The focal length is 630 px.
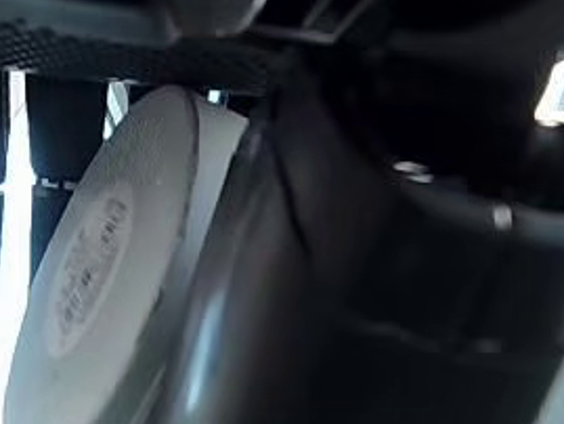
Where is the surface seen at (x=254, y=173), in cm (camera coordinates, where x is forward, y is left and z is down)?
(6.5, 0.3, -0.4)

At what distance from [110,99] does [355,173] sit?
87 mm

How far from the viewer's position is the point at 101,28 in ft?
0.194

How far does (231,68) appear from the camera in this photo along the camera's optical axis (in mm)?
93

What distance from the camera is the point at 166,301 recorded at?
77 millimetres

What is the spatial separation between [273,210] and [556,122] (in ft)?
0.090

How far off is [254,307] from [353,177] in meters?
0.015

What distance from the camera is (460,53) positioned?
5.8 centimetres

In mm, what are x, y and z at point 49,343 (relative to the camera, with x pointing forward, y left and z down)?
(100, 38, 21)

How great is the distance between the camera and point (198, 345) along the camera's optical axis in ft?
0.216

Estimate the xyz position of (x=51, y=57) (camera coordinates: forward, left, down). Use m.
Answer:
(0.087, 0.032, -0.022)

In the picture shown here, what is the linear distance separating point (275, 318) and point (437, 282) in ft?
0.046

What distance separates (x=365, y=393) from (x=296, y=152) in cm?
2.2

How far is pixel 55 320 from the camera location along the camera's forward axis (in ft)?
0.332

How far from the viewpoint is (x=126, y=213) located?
0.313 ft

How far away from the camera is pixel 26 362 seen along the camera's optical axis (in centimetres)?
10.6

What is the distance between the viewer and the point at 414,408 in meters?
0.054

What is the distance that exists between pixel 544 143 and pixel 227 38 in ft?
0.118
